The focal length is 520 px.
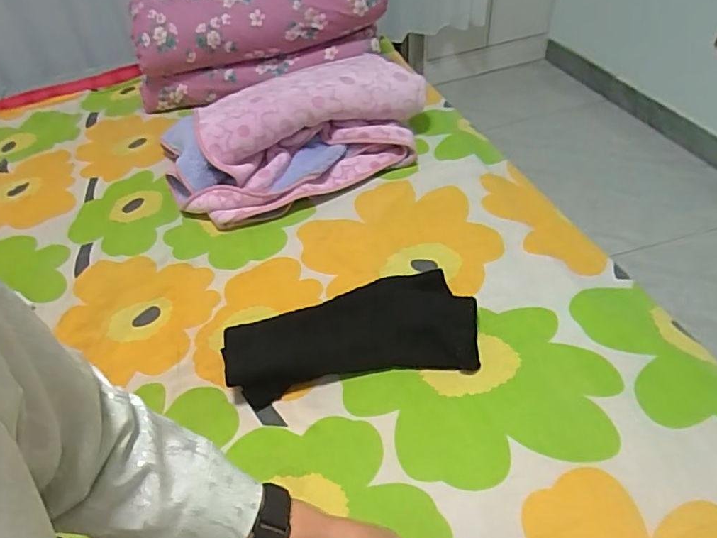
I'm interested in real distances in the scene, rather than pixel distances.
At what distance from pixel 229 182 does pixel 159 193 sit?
218mm

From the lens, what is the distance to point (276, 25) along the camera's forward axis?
48.71 inches

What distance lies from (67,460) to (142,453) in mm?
54

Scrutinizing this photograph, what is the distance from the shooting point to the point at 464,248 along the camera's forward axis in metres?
0.908

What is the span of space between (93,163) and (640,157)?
1711 millimetres

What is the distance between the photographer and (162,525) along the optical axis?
34.2 centimetres

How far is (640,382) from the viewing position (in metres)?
0.697

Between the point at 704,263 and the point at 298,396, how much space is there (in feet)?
4.513

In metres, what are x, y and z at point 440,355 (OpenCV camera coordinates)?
(0.106, 0.119, 0.725)

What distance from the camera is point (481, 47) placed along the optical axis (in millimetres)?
2307

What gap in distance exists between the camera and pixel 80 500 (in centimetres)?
31.8

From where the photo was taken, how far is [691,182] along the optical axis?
181.6 centimetres

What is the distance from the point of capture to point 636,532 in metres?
0.573

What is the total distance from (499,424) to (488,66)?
2.059 m

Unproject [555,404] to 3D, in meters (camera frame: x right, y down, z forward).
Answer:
(0.240, 0.169, 0.684)

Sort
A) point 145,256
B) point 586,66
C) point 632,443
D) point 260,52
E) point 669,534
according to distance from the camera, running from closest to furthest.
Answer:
1. point 669,534
2. point 632,443
3. point 145,256
4. point 260,52
5. point 586,66

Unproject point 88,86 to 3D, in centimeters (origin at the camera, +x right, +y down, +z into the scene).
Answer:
(-89.4, -60.3, 161.7)

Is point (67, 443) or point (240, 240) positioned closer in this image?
point (67, 443)

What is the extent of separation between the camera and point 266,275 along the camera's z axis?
0.891 m

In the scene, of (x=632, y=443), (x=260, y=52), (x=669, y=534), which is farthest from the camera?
(x=260, y=52)

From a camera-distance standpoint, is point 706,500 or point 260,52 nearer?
point 706,500

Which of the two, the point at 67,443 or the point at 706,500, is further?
the point at 706,500

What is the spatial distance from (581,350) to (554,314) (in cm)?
7.2
